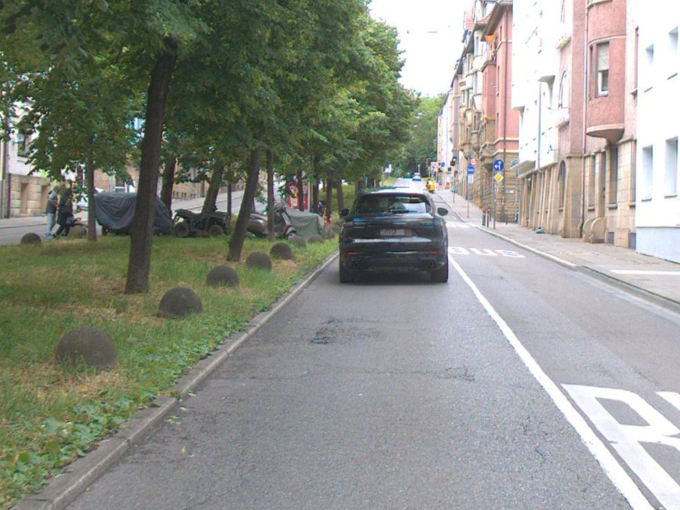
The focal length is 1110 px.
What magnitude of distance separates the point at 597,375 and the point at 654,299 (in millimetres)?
8520

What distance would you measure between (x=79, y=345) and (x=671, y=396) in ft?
15.6

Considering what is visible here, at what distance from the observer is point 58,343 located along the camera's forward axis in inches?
384

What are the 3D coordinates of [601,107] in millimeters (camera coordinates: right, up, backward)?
(8809, 4742, -36704)

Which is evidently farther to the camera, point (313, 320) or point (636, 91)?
point (636, 91)

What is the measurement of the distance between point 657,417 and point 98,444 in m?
4.01

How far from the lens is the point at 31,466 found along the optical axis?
19.2 feet

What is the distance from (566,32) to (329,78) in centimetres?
2339

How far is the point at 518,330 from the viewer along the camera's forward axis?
12983 mm

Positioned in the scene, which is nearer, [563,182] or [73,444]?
[73,444]

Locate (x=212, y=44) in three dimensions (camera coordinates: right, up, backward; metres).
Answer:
(-1.71, 2.70, -14.99)

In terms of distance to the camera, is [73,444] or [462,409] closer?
[73,444]

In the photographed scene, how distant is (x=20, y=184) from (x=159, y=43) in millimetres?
44136

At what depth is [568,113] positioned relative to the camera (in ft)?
148

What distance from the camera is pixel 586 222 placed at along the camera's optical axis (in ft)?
133

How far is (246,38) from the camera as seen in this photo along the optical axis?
579 inches

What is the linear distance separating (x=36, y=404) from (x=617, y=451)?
3677 millimetres

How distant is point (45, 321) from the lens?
11.2m

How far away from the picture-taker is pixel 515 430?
7411 mm

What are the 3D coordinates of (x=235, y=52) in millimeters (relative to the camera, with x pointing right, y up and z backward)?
(-1394, 2577, -14899)

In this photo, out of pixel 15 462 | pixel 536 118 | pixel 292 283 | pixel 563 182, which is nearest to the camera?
pixel 15 462

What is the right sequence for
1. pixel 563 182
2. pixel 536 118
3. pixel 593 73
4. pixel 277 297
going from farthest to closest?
pixel 536 118
pixel 563 182
pixel 593 73
pixel 277 297

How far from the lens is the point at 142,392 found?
8011 mm
